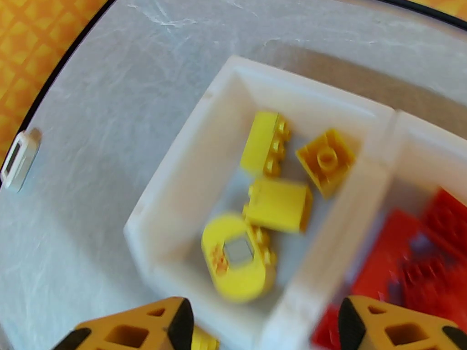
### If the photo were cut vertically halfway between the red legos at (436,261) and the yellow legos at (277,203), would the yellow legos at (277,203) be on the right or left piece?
Left.

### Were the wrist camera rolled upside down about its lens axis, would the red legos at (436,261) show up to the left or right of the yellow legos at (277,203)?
Left.

